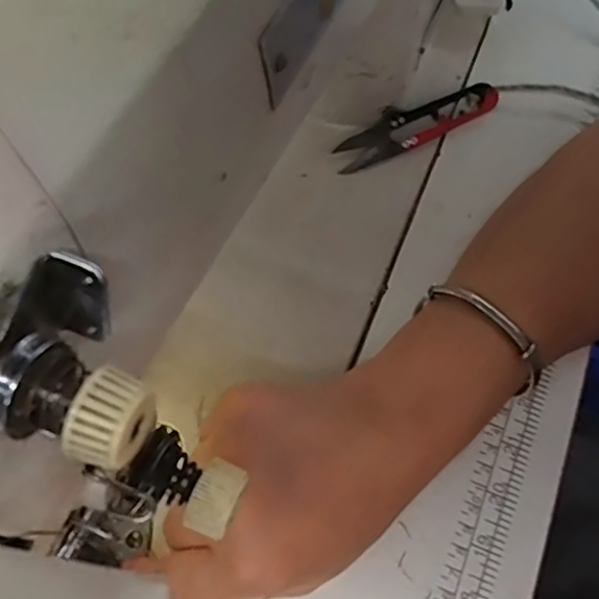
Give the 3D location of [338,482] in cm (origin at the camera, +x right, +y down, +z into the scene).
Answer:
(1.5, 7.0, 23.8)

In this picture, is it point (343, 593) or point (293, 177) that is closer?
point (343, 593)

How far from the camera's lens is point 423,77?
0.41 metres

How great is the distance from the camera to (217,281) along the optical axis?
1.112 ft

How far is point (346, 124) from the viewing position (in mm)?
376

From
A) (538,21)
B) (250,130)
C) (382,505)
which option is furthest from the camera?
(538,21)

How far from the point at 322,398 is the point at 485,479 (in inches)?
4.02

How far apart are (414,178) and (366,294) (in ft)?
0.26

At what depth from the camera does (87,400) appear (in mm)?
92

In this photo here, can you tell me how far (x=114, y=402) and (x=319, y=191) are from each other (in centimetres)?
27.9

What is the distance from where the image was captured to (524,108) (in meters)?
0.38

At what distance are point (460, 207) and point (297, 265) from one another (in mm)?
101

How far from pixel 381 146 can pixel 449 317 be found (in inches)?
5.43

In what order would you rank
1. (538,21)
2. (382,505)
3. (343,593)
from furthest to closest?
(538,21), (343,593), (382,505)

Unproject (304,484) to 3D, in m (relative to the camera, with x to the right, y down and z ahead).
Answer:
(0.002, 0.069, 0.234)

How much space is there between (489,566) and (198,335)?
0.18 meters

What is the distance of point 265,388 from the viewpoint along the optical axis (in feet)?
0.83

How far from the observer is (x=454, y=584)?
0.925 feet

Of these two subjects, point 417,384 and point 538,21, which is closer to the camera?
point 417,384

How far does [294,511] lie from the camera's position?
228 millimetres

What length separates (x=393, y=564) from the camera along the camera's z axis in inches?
11.20

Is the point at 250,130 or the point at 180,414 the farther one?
the point at 180,414

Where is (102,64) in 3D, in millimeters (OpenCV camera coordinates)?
(-35, -42, 112)
